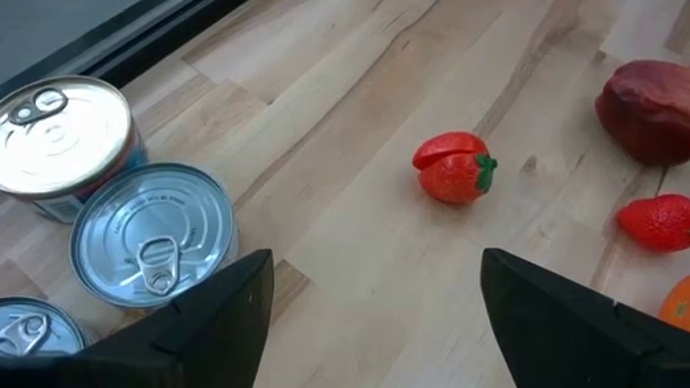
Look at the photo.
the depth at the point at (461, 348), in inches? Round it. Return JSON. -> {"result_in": 10}
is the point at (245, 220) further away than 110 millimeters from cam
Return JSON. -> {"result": true}
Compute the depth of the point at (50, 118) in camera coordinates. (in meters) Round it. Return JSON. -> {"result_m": 0.25}
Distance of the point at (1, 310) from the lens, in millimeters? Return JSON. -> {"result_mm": 206}
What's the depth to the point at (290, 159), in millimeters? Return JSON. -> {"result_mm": 297}
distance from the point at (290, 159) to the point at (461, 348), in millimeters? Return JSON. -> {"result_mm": 161}
